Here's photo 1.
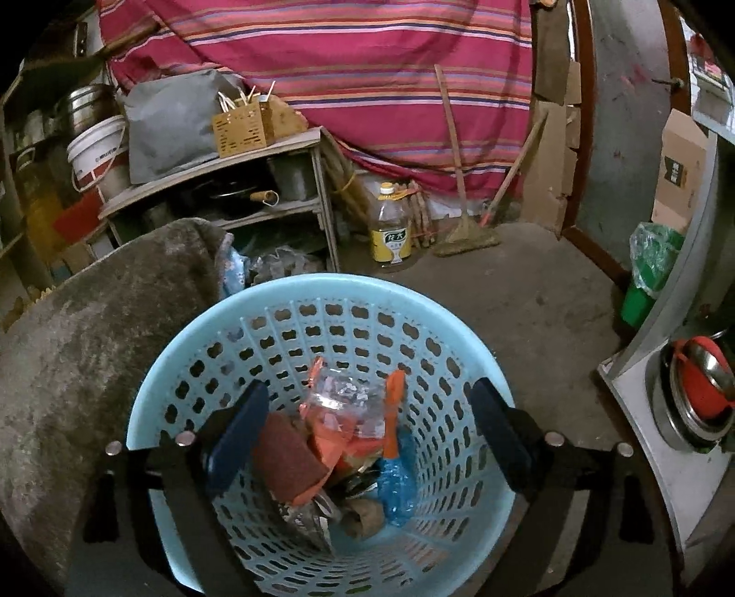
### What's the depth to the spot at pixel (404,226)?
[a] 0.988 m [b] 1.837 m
[a]

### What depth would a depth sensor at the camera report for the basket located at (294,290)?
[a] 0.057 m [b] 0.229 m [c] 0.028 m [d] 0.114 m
[b]

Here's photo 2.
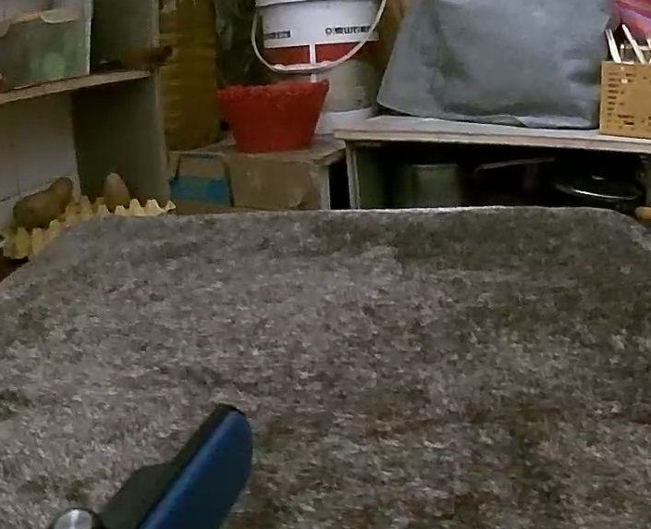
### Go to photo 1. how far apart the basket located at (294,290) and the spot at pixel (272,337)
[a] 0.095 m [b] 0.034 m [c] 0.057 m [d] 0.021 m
[c]

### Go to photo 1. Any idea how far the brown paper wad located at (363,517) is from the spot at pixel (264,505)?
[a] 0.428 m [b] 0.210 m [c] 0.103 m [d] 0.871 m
[c]

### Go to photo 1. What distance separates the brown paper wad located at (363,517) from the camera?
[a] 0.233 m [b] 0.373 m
[a]

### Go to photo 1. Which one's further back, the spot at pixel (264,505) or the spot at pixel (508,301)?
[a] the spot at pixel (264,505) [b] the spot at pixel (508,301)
[b]

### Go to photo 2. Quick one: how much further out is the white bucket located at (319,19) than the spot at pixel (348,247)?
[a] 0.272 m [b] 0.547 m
[b]

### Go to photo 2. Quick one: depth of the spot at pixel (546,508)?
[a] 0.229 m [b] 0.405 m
[a]

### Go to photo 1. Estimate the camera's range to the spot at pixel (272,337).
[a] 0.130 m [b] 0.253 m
[b]

